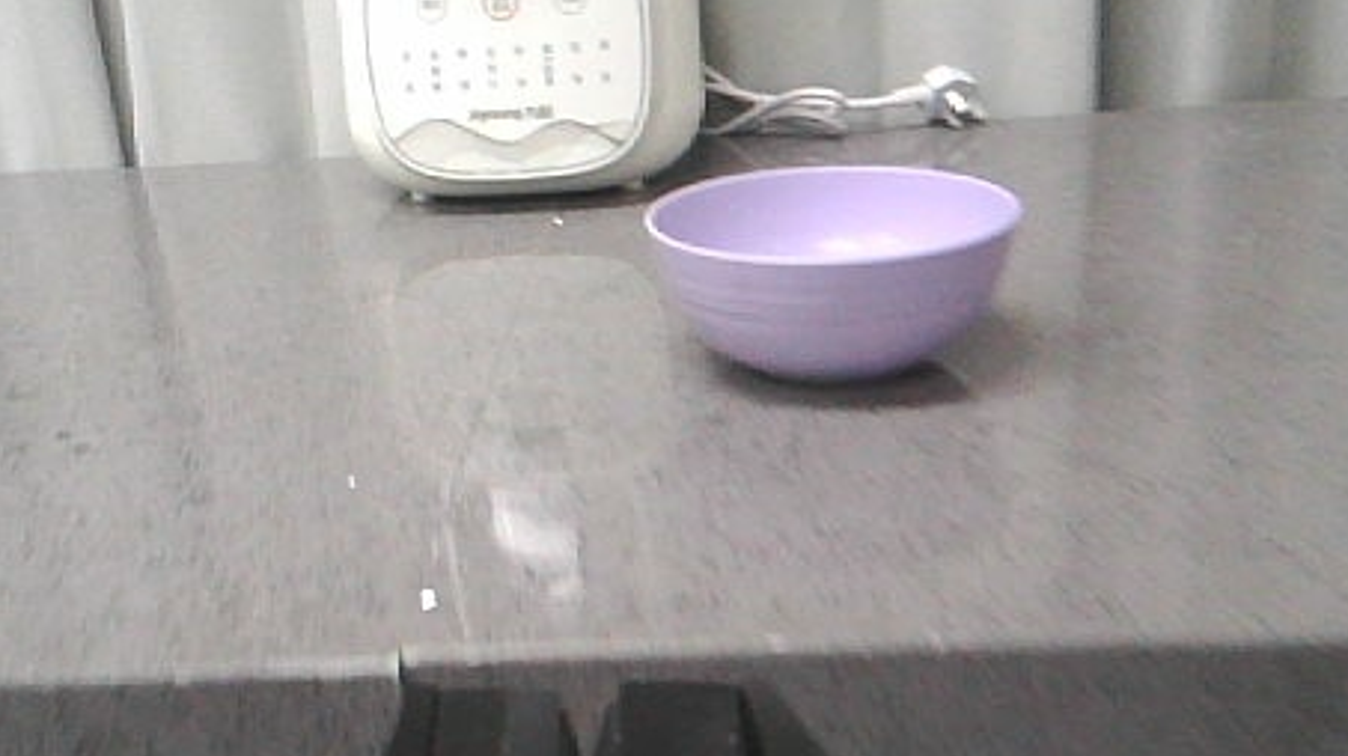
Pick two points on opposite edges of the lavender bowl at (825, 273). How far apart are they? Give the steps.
Actual size: about 11.4 cm
Endpoints: (665, 273), (998, 273)
Size in pixels = 998 - 665 = 333 px
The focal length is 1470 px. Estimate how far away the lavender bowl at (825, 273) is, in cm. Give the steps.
Distance = focal length * actual size / size in pixels = 1470 * 11.4 / 333 = 50.3 cm
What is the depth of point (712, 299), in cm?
51.2
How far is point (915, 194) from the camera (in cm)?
58.6
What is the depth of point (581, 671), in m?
0.375
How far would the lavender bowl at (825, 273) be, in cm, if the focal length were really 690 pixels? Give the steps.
Distance = focal length * actual size / size in pixels = 690 * 11.4 / 333 = 23.6 cm
